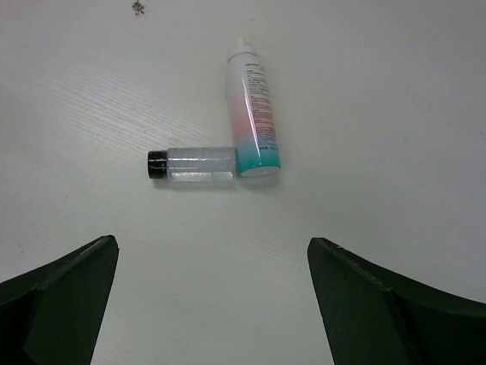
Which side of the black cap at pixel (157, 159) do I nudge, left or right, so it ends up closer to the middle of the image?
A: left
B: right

A

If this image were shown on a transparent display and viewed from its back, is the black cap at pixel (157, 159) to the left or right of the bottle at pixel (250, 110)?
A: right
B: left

A

